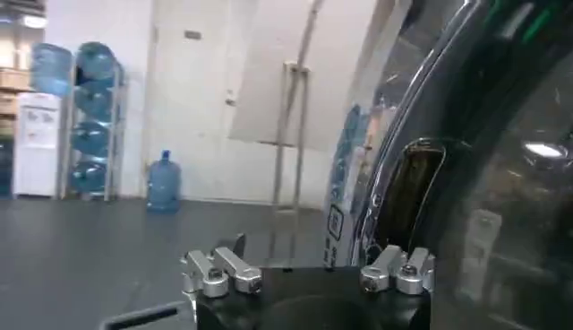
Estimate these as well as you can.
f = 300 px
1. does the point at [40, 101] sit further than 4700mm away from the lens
No.
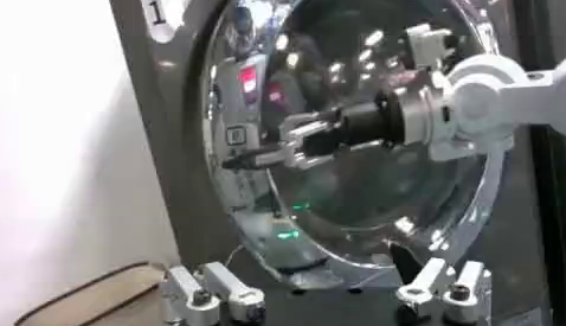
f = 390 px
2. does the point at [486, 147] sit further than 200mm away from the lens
Yes.
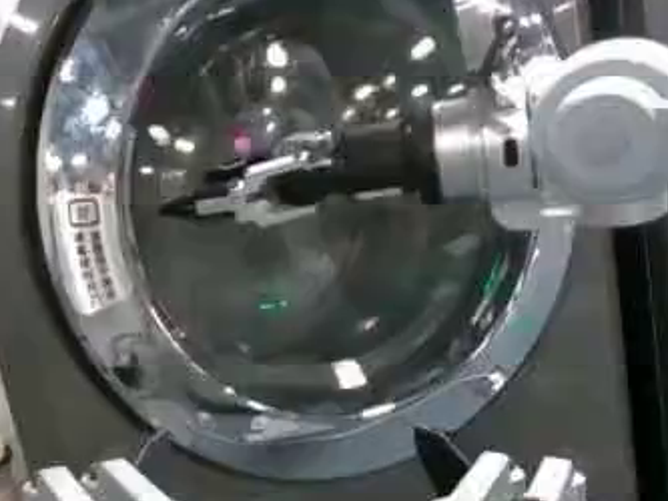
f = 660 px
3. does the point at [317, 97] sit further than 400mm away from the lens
Yes.
